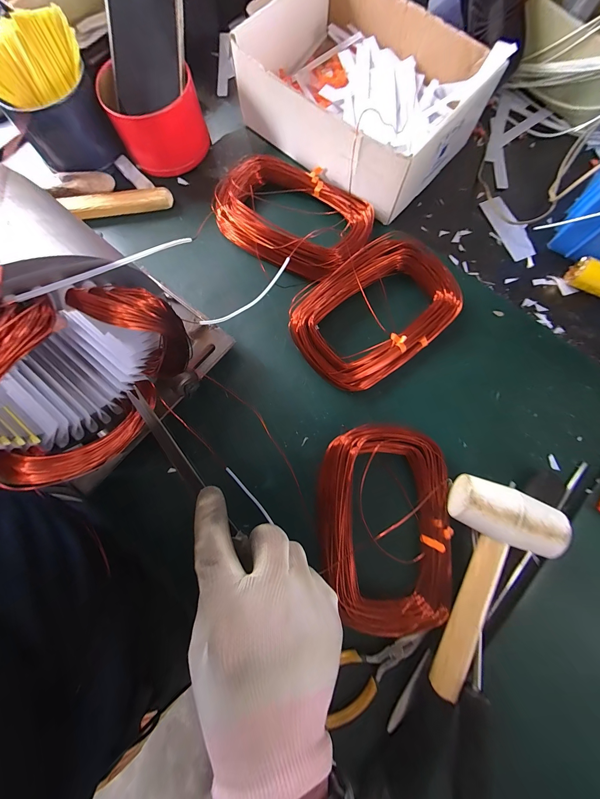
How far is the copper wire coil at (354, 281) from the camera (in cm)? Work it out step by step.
Opposite edges: (306, 361), (442, 261)
Physical size ≈ 18.3 cm
Size in the image = √((442 - 306)² + (361 - 261)²) = 169 px
Focal length ≈ 290 px
Depth = focal length · physical size / size in the image = 290 · 18.3 / 169 = 31.4 cm
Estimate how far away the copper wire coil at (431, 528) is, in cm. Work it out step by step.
Opposite edges: (384, 424), (384, 638)
Physical size ≈ 19.8 cm
Size in the image = 638 - 424 = 214 px
Depth = focal length · physical size / size in the image = 290 · 19.8 / 214 = 26.8 cm
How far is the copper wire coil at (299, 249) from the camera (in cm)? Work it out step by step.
Opposite edges: (219, 181), (358, 251)
Physical size ≈ 18.0 cm
Size in the image = √((358 - 219)² + (251 - 181)²) = 156 px
Depth = focal length · physical size / size in the image = 290 · 18.0 / 156 = 33.5 cm
